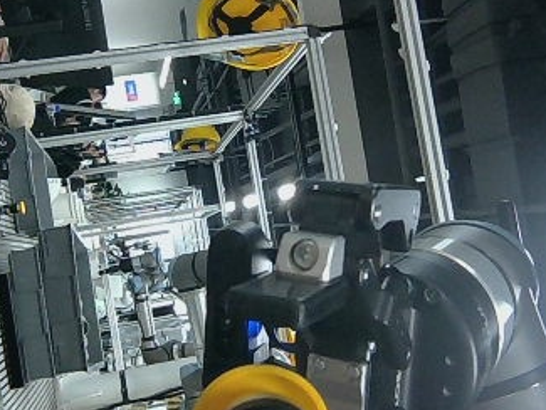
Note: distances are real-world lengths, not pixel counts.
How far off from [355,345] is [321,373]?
0.014m

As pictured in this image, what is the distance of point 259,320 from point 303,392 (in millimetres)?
30

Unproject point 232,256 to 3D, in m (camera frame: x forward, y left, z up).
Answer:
(0.351, 0.018, -0.023)

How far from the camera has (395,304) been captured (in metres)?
0.274

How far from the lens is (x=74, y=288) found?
2.069 meters

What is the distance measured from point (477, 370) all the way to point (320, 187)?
10.7cm

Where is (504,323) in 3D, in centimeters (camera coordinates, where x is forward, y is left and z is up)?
(37.8, -11.0, -5.7)

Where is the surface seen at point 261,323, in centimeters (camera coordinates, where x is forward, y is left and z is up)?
(21.3, 0.3, -3.2)

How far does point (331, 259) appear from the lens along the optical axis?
221mm

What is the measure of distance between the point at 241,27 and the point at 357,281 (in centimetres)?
184.2

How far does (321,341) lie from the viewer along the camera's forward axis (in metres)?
0.253

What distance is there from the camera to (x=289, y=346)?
254 mm

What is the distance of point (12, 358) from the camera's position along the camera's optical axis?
2.007m

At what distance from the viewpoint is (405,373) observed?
0.290 m

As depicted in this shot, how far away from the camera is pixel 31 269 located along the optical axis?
205.1 cm

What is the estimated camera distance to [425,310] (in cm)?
29.6

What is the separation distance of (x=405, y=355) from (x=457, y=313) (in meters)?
0.033
